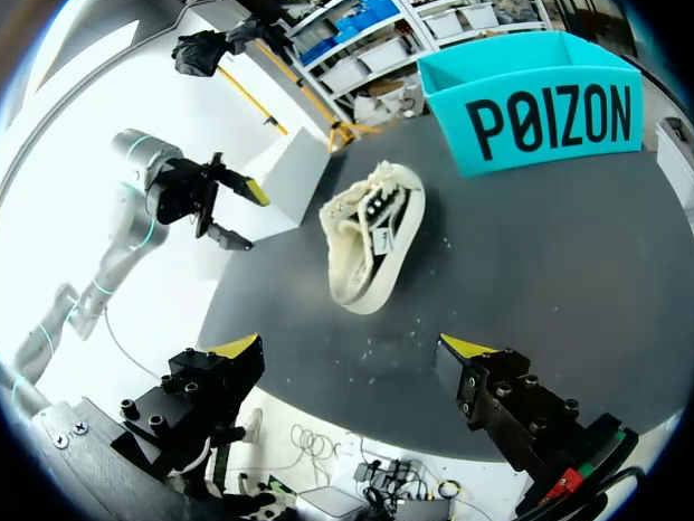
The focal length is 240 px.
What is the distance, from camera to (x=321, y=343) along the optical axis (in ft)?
1.139

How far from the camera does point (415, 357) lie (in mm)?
253

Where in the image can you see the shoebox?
[541, 116]

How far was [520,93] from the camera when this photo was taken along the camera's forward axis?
18.1 cm

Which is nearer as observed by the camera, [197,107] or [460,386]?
[460,386]

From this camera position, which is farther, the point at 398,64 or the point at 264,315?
the point at 398,64

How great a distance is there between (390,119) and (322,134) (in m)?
0.716

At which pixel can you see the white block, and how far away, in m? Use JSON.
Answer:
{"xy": [288, 170], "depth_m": 0.561}

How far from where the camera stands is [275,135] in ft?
6.370

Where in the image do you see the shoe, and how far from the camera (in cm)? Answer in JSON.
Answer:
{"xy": [373, 231], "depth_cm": 30.1}

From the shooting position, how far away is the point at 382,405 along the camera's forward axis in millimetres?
241

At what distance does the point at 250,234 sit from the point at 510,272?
65.6 centimetres

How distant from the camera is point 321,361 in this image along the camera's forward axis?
0.330 m

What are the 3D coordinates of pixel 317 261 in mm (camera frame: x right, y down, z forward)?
(-56, 1, 457)

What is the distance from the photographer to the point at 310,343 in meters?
0.360

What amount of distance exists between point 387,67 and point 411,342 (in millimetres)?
2232

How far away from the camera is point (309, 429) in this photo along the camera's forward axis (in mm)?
1035

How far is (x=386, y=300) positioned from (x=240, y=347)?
23.6 centimetres

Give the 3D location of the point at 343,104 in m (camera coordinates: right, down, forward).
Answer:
(-0.046, -1.744, 2.239)
